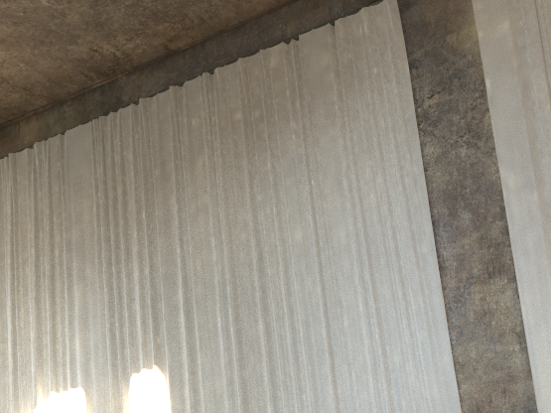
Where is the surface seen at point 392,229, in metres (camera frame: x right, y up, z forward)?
(1.49, -0.29, 11.23)

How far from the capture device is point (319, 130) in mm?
12319

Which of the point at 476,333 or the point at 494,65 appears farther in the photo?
the point at 494,65

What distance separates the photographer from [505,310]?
405 inches

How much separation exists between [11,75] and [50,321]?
12.7 ft

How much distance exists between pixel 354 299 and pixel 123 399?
3.79 m

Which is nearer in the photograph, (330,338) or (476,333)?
(476,333)

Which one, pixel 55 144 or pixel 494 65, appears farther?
pixel 55 144

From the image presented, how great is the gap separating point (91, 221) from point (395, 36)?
17.5ft

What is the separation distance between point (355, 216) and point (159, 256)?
3.13 meters

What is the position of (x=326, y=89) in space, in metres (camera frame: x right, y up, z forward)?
(0.71, 1.56, 12.50)

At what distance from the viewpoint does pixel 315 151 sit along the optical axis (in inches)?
482

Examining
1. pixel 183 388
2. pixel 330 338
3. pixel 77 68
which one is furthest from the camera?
pixel 77 68

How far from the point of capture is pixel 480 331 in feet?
34.0

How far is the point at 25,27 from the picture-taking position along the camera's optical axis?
13.5m

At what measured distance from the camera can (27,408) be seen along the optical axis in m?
13.3

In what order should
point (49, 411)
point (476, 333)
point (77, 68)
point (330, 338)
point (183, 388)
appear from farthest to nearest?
1. point (77, 68)
2. point (49, 411)
3. point (183, 388)
4. point (330, 338)
5. point (476, 333)

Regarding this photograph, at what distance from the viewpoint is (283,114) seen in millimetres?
12705

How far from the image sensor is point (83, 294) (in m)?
13.5

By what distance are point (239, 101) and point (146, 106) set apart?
1.71 metres

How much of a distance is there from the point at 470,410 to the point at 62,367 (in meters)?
6.39

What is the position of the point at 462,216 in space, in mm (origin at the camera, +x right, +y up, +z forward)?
(2334, -122, 11005)

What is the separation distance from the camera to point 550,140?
34.7ft
